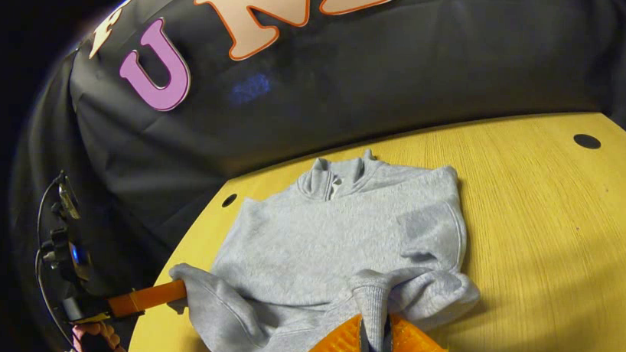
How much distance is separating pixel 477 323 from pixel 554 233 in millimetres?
143

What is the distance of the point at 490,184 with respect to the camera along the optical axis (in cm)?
26.9

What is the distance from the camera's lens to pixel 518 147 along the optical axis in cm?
30.2

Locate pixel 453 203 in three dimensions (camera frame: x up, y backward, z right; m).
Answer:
(-0.033, -0.244, 0.158)

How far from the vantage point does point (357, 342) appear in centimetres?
9.0

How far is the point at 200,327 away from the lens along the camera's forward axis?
18.9 cm

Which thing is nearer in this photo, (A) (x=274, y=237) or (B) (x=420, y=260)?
(B) (x=420, y=260)

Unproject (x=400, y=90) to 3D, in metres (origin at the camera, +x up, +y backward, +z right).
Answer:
(0.200, -0.445, 0.161)

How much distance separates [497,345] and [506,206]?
18.8 centimetres

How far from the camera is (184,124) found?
64.3cm

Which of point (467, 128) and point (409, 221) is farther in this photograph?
point (467, 128)

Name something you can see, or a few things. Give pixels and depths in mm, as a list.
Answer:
- garment [344,239]: 293 mm

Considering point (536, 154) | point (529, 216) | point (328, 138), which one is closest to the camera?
point (529, 216)

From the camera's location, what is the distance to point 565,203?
0.176 m

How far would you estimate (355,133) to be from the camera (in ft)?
1.772

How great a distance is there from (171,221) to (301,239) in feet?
2.456

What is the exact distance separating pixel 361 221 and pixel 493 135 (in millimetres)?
311

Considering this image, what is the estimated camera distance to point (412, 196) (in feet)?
0.977
